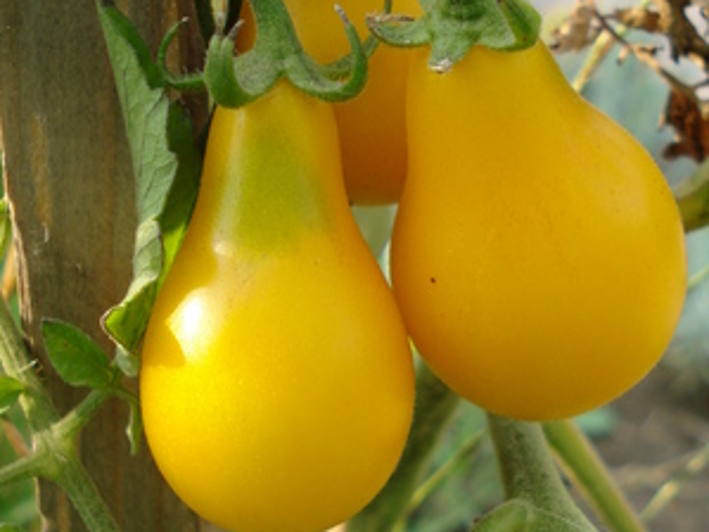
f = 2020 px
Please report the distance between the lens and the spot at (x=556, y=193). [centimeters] 21.6cm.
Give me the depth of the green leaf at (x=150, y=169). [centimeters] 21.6cm.
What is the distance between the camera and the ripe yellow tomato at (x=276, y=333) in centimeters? 20.9cm.
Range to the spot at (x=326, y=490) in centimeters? 21.4cm.
